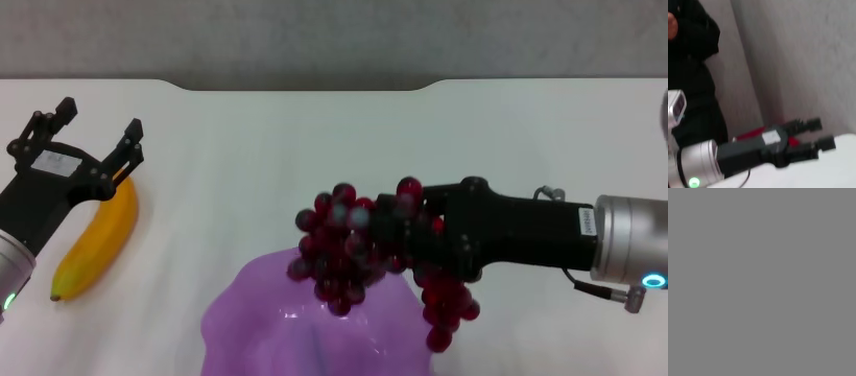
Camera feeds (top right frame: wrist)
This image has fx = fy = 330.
Input: which one is more distant point [688, 71] or point [849, 152]
Output: Point [688, 71].
Input: From where this photo was taken, how far away is point [843, 104]?
Output: Around 3.3 feet.
Input: Depth reading at point [763, 86]?
Output: Around 5.1 feet.
Input: what depth is point [750, 38] at
Output: Around 4.9 feet.
Input: How far off is point [760, 125] from whoever took this picture?
Output: Around 5.5 feet.
